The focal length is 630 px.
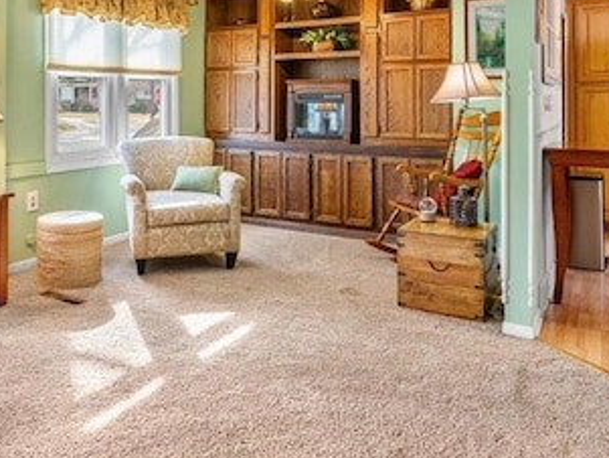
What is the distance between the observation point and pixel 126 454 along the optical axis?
2213 millimetres

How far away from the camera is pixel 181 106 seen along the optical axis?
6.11m

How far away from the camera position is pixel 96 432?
2.34 m

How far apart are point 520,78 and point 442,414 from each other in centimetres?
178

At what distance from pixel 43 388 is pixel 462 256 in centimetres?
234

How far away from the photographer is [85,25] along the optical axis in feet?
15.8

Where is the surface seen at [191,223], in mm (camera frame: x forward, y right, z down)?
(4458, -818, -41)

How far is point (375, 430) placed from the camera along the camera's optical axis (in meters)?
2.49

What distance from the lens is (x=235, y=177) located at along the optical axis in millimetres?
4675

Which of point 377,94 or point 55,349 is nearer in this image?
point 55,349

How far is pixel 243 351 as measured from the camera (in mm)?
3166

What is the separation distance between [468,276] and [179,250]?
6.29 feet

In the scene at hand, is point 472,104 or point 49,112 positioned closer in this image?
point 49,112

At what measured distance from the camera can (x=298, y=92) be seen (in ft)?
20.1

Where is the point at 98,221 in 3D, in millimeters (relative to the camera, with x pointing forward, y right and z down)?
(4058, -1371, -46)

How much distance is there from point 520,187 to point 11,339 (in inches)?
109

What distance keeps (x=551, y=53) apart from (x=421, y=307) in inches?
78.1

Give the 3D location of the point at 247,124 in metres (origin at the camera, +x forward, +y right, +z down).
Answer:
(6.28, -0.58, -1.05)

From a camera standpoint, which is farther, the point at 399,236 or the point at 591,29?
the point at 591,29

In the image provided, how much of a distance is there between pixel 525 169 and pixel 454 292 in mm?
801

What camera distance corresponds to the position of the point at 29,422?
2.37 meters

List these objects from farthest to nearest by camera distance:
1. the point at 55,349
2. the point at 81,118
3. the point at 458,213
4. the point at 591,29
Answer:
1. the point at 591,29
2. the point at 81,118
3. the point at 458,213
4. the point at 55,349

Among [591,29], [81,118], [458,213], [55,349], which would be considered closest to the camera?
[55,349]
